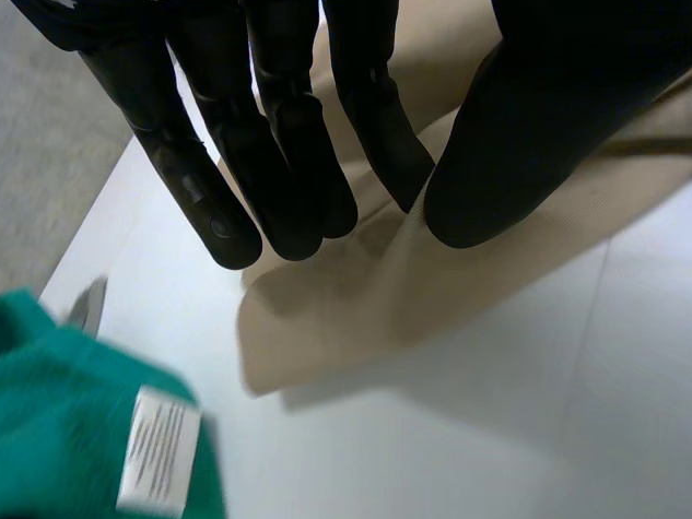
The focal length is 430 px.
> Which has the larger distance to the camera, point <184, 269> or point <558, 366>?
(A) point <558, 366>
(B) point <184, 269>
(B) point <184, 269>
> What's the extra depth of point <330, 390> beyond point <643, 350>?
(A) 5.7 cm
(B) 10.7 cm
(C) 1.6 cm
(D) 3.0 cm
(A) 5.7 cm
> For this image, determine the depth of point <13, 361>.
(A) 40.9 cm
(B) 8.6 cm
(C) 24.4 cm
(D) 14.5 cm
(C) 24.4 cm
> how far away is point <56, 138> from the camera in this shot
(A) 98.6 cm
(B) 204.3 cm
(C) 47.6 cm
(C) 47.6 cm
> What is the distance between the camera and point <108, 117>?
(A) 317.0 cm
(B) 51.2 cm
(C) 172.6 cm
(D) 94.0 cm
(B) 51.2 cm
> Can you measure point <13, 361> to point <330, 390>?
(A) 78.1 cm
(B) 20.4 cm
(C) 39.9 cm
(D) 10.4 cm
(B) 20.4 cm
